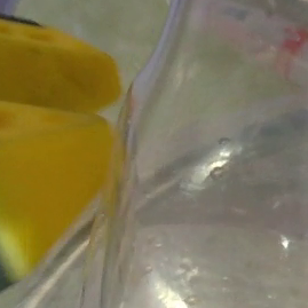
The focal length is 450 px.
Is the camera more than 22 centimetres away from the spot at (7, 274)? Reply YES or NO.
NO

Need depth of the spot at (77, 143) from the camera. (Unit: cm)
About 10.6 centimetres from the camera.

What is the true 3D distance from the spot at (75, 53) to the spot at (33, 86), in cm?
I'd say 1.9 centimetres.

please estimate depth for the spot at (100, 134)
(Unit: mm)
Depth: 111 millimetres.

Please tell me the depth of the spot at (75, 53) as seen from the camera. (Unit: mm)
About 157 millimetres.

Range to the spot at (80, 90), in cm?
Approximately 16.2 centimetres.

